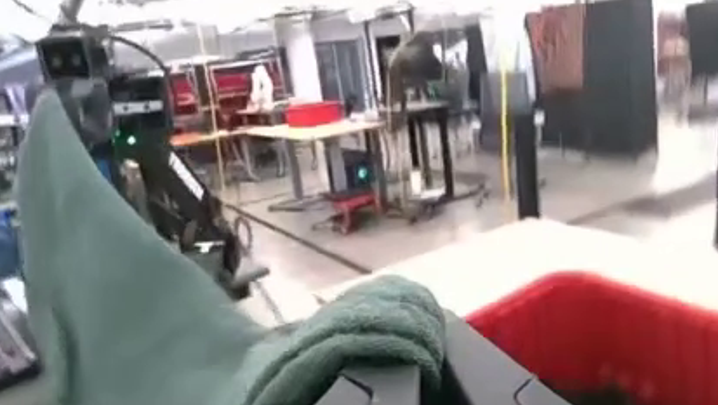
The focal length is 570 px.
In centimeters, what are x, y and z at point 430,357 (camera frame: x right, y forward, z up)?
(1.1, 8.2, -2.3)

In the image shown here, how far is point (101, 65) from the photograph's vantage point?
60.9 centimetres

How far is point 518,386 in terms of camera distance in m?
0.070

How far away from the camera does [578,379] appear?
0.750m

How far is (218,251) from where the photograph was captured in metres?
0.891

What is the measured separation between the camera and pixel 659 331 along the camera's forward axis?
0.660 meters

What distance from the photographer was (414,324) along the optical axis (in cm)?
9.1

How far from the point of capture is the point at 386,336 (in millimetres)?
88

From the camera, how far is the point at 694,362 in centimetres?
62.9

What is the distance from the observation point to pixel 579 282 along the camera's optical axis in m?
0.744
